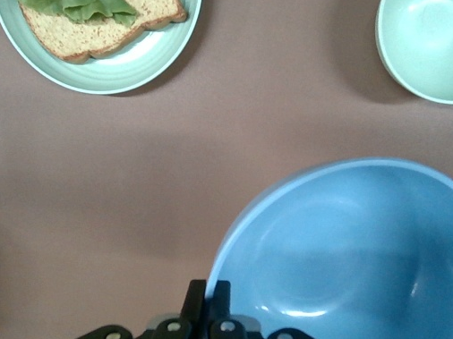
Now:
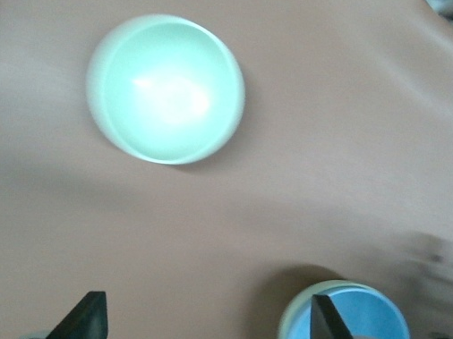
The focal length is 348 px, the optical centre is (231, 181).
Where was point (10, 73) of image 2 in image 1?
[253, 51]
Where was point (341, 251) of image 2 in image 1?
out of view
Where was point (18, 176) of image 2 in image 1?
[281, 155]
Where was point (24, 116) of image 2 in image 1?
[276, 92]
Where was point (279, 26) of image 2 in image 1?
out of view
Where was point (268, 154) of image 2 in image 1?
out of view
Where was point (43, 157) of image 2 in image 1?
[302, 130]
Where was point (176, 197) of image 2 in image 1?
[451, 139]
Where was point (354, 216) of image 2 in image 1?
out of view
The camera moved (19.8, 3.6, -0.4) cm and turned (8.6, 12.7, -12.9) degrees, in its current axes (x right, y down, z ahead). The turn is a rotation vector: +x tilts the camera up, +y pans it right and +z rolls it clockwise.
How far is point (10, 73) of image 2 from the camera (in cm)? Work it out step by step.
Match in image 1: (253, 51)
Lens distortion: small
Corrected for the turn = (253, 51) rotated by (-8.6, -12.7, 12.9) degrees = (198, 107)
Parallax in x = 198 − 10 = 188 px
Pixels from centre = 198 − 231 = -33 px
Depth = (focal length × move right − pixels from centre × move ahead) / parallax = (348 × 19.8 − (-33) × (-0.4)) / 188 = (6890.4 − 13.2) / 188 = 6877.2 / 188 = 36.6 cm
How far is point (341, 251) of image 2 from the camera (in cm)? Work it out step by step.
Match in image 1: out of view, so can't triangulate
Depth ≈ 41.2 cm
